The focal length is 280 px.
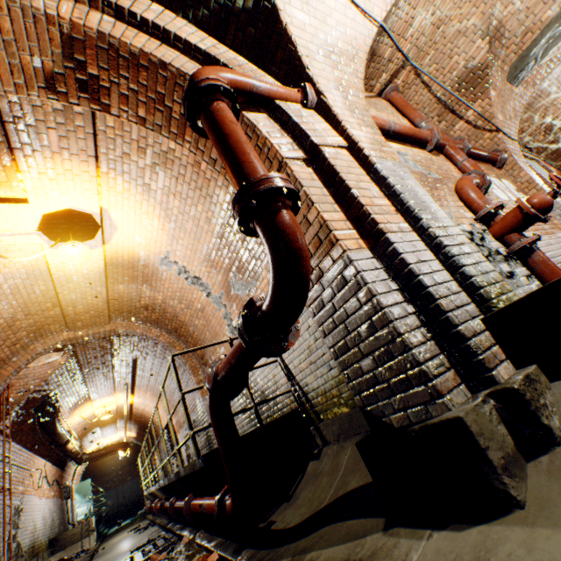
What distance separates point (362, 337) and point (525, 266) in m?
2.36

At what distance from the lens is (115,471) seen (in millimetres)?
23281

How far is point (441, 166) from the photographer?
4047mm

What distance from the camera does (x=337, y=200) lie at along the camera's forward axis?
2307mm

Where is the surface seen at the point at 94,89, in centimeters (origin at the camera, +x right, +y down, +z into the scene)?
(-175, -179, 263)

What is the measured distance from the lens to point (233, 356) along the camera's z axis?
6.57ft

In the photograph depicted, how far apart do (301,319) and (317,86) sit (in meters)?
2.53

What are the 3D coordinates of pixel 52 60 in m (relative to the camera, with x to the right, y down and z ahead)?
(-1.94, -1.87, 2.38)

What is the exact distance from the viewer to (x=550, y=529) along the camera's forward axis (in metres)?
1.03

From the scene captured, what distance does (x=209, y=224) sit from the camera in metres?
4.49

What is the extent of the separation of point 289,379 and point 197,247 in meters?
2.72

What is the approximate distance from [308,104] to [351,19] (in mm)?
1375

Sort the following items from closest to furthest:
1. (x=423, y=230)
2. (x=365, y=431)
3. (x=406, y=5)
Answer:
(x=423, y=230) < (x=365, y=431) < (x=406, y=5)

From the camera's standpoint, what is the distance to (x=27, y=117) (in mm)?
3047

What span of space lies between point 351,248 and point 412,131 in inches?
112

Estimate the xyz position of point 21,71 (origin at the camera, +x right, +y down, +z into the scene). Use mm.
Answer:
(-2179, -1758, 2359)

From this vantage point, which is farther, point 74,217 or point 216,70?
point 74,217

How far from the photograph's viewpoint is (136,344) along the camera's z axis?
8398 millimetres

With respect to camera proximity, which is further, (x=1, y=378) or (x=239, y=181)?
(x=1, y=378)

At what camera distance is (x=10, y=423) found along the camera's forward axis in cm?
655

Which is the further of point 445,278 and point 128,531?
point 128,531

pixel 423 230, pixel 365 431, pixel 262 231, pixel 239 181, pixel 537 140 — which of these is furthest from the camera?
pixel 537 140

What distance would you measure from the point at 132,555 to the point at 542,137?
47.7ft
